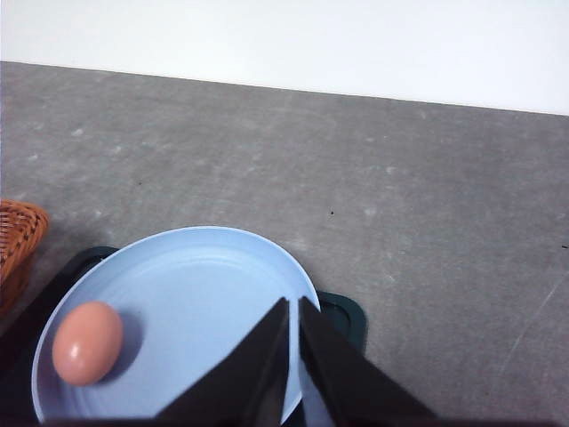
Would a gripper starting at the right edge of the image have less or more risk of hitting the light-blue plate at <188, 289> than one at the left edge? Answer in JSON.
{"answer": "less"}
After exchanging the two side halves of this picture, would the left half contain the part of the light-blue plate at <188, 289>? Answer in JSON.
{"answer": "no"}
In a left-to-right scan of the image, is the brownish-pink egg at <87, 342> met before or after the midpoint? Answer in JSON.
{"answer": "before"}
